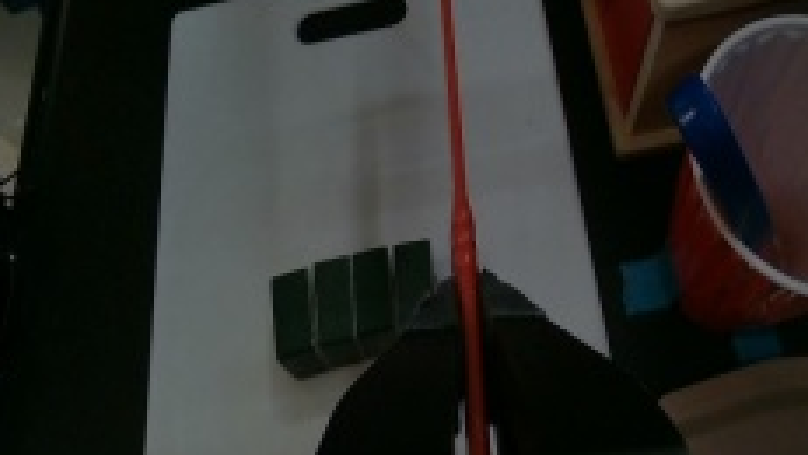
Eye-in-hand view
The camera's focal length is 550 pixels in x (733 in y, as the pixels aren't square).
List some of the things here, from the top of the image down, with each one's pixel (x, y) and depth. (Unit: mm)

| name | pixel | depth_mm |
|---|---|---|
| blue plastic band | [694, 106] | 181 |
| dark green block | [414, 278] | 295 |
| dark green block | [334, 278] | 300 |
| dark green block | [372, 281] | 296 |
| blue tape | [648, 285] | 321 |
| dark green block | [292, 299] | 299 |
| blue tape | [753, 344] | 303 |

